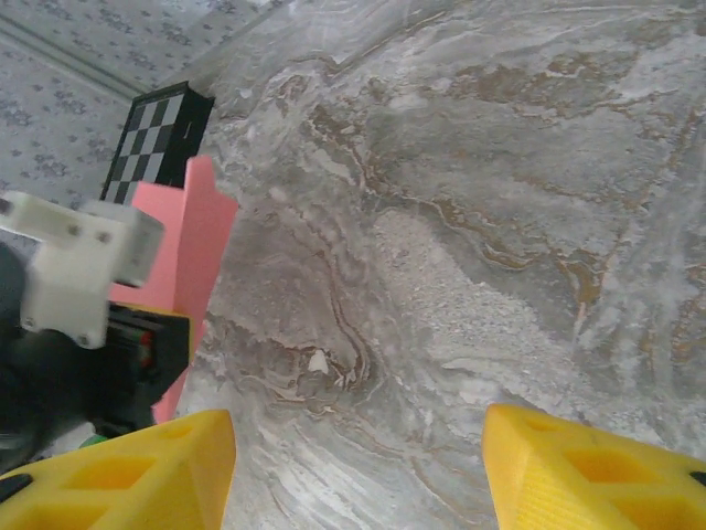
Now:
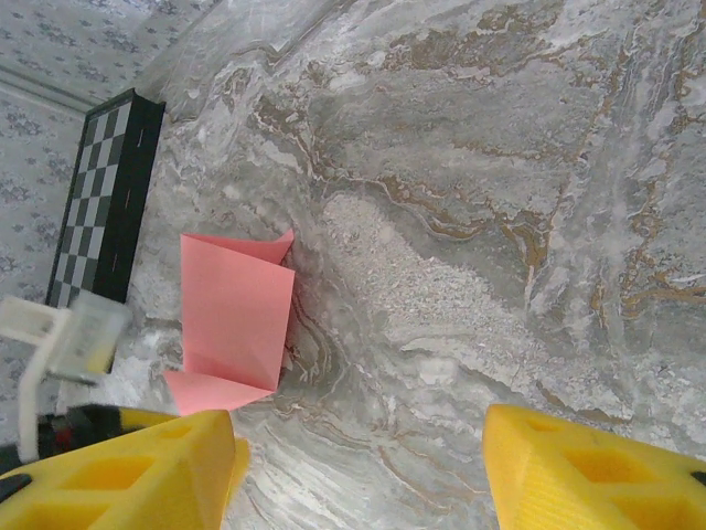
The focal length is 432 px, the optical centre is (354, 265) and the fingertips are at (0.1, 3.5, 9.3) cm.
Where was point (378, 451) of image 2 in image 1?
[410, 461]
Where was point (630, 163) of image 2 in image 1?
[691, 218]
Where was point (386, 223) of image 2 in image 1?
[438, 244]
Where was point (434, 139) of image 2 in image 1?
[493, 170]
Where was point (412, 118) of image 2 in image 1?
[472, 147]
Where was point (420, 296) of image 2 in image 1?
[467, 318]
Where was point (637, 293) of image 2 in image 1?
[688, 341]
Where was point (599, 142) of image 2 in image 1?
[662, 194]
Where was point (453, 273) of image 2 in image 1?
[503, 300]
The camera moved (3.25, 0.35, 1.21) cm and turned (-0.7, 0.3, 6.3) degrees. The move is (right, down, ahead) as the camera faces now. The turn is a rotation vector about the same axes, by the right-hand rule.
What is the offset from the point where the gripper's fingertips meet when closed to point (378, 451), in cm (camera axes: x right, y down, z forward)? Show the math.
In image 1: (410, 461)
Lens distortion: small
Corrected for the turn = (410, 461) rotated by (0.7, -0.3, -6.3) degrees = (428, 447)
Parallax in x = 428 − 378 = 50 px
Pixels from centre = 428 − 354 = 74 px
Depth = (focal length × move right − pixels from centre × move ahead) ÷ parallax = (432 × 3.25 − 74 × 1.21) ÷ 50 = (1404 − 89.54) ÷ 50 = 1314.46 ÷ 50 = 26.3 cm
Right of the camera = (x − centre x) × depth ÷ focal length = (378 − 354) × 26.3 ÷ 432 = 1.5 cm
Down from the camera = (y − centre y) × depth ÷ focal length = (451 − 265) × 26.3 ÷ 432 = 11.3 cm
Offset = (right, down, depth) − fingertips = (1.5, 11.3, 26.3) − (0.1, 3.5, 9.3) = (1.4, 7.8, 17.0) cm
If I closed now, would that point be between the fingertips? no
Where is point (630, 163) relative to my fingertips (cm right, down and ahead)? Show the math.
In image 1: (691, 218)
Lens distortion: small
Corrected for the turn = (691, 218) rotated by (0.7, -0.3, -6.3) degrees = (681, 176)
Parallax in x = 681 − 630 = 51 px
Pixels from centre = 681 − 354 = 327 px
Depth = (focal length × move right − pixels from centre × move ahead) ÷ parallax = (432 × 3.25 − 327 × 1.21) ÷ 51 = (1404 − 395.67) ÷ 51 = 1008.33 ÷ 51 = 19.8 cm
Right of the camera ≈ 12.8 cm
Down from the camera ≈ -4.7 cm
Offset = (right, down, depth) − fingertips = (12.8, -4.7, 19.8) − (0.1, 3.5, 9.3) = (12.7, -8.2, 10.5) cm
If I closed now, would that point be between the fingertips? no
